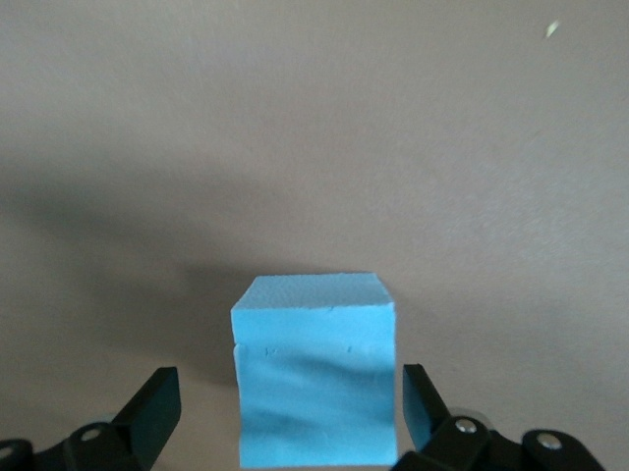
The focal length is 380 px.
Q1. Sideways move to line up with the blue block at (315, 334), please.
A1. 0.01 m right

